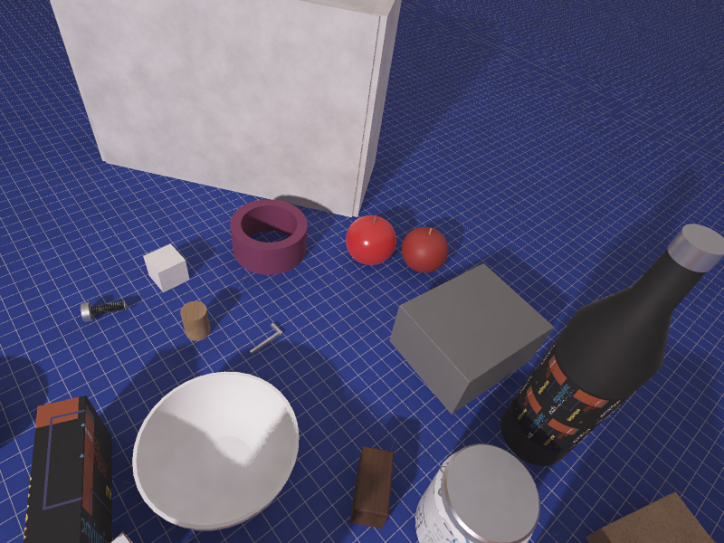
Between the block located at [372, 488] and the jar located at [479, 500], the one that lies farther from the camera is the block.
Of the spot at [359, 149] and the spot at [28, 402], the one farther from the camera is the spot at [359, 149].
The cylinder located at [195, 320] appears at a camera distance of 54 cm.
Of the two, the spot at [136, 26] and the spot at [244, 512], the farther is the spot at [136, 26].
